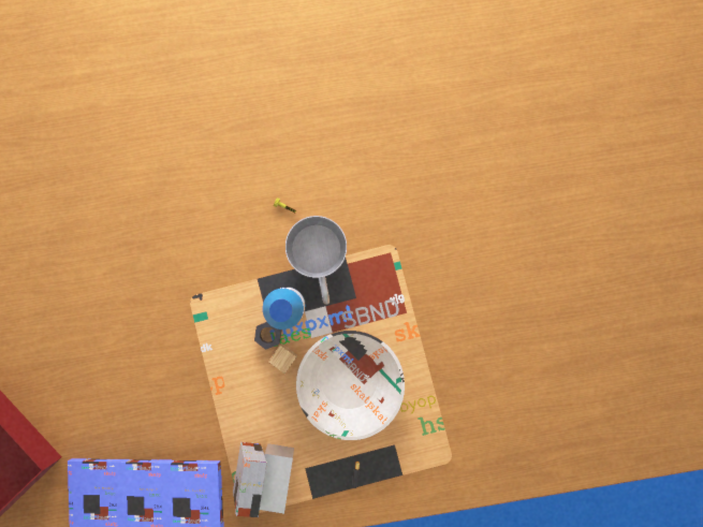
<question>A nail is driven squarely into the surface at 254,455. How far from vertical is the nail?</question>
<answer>Approx. 90°</answer>
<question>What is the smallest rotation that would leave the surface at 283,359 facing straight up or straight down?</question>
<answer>Approx. 0°</answer>
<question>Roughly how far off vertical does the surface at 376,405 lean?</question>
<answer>Approx. 44°</answer>
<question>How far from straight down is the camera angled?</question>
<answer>Approx. 4°</answer>
